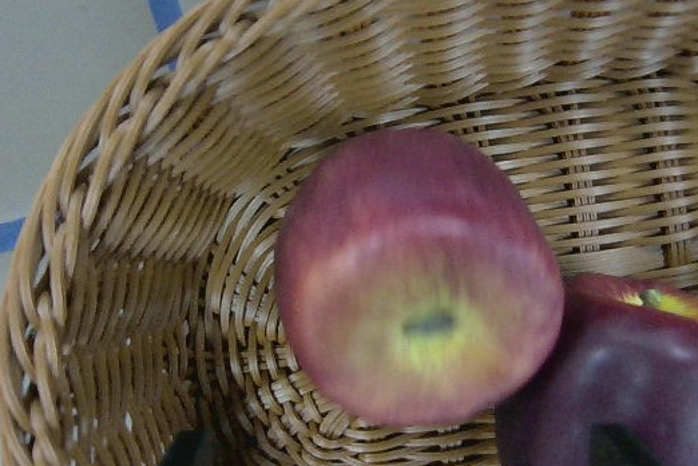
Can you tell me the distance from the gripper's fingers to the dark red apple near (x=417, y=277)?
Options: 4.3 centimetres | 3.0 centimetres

4.3 centimetres

